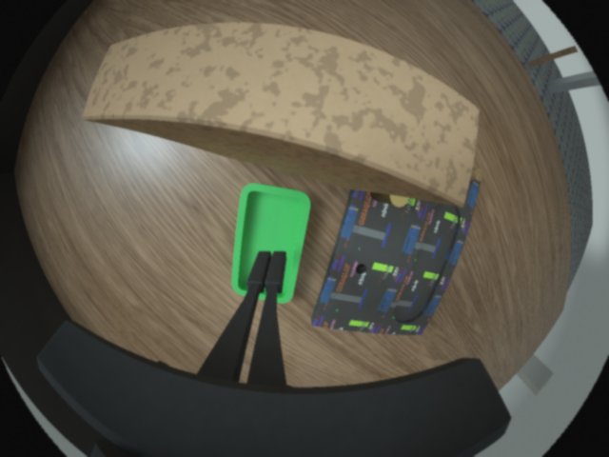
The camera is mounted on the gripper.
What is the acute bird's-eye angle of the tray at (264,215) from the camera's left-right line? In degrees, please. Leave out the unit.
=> 79
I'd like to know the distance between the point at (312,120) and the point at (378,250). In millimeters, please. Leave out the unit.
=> 152
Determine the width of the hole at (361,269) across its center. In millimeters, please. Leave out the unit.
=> 10
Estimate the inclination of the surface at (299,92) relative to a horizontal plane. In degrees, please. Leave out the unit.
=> 0
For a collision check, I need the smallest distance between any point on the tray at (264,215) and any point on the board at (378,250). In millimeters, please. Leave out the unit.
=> 25
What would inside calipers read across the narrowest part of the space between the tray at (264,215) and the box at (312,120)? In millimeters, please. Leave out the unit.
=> 12
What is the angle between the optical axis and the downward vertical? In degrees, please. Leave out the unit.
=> 12
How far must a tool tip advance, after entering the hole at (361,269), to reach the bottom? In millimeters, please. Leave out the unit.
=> 10
